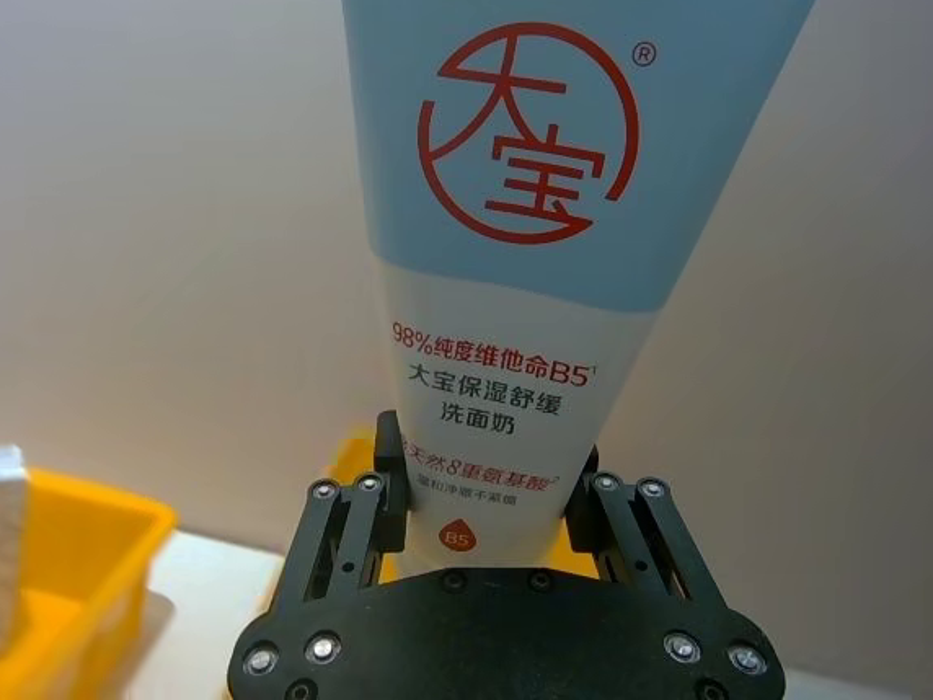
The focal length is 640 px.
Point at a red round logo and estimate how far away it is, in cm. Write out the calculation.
Position in the image: (537, 201)
Opposite edges: (418, 133), (638, 133)
Apparent size = 638 - 418 = 220 px
Actual size ~ 3.5 cm
Depth = focal length * actual size / apparent size = 640 * 3.5 / 220 = 10.2 cm
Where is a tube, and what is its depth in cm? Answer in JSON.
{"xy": [563, 75], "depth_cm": 9.7}
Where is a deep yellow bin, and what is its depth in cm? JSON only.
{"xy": [95, 536], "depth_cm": 35.7}
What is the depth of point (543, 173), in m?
0.11
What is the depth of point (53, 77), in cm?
39.1
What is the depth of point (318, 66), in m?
0.39
